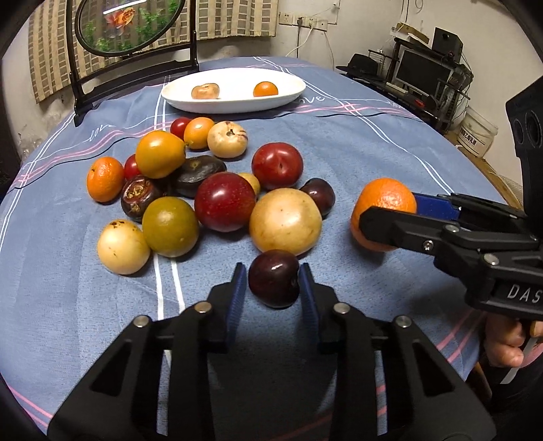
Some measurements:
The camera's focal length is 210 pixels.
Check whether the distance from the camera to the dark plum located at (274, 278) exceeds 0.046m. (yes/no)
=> yes
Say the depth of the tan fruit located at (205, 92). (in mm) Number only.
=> 266
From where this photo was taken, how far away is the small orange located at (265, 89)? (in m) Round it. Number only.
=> 0.27
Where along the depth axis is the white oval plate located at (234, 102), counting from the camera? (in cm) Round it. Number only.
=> 23
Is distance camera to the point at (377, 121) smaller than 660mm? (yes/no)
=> yes
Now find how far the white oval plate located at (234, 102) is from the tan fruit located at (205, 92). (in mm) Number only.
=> 77
